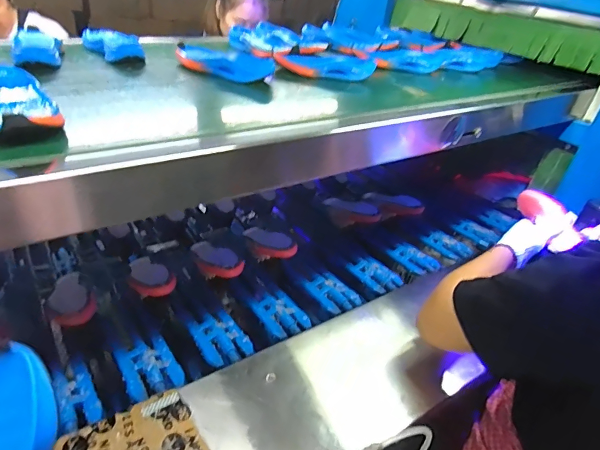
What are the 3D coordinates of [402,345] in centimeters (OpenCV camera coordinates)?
(18.7, 22.2, 77.1)

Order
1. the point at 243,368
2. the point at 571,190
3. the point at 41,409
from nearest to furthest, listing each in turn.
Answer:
the point at 41,409, the point at 243,368, the point at 571,190

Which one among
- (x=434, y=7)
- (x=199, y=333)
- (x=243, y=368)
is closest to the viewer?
(x=243, y=368)

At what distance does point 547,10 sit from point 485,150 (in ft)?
1.32

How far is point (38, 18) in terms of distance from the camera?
1224mm

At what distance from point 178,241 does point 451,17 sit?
43.98 inches

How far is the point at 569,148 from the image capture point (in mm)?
1185

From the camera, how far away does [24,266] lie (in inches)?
32.82

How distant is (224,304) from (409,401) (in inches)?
34.59

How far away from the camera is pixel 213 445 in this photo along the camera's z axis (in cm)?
58.6

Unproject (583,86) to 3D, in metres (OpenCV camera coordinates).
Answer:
(0.731, -0.358, 1.120)

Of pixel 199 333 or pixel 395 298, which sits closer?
pixel 199 333

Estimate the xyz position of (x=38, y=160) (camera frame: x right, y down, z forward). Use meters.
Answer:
(-0.310, -0.077, 0.468)

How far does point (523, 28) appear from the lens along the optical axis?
3.972ft

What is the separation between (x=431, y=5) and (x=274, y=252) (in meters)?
1.07

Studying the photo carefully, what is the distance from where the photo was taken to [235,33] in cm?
105.5

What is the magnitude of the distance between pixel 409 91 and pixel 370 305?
0.56 metres

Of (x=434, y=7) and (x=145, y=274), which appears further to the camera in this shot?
(x=434, y=7)

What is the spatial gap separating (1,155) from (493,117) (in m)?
1.18

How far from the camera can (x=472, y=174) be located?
1.42 m

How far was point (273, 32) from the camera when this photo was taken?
43.85 inches

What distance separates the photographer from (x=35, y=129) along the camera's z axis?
46.7 centimetres

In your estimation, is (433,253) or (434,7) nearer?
(433,253)
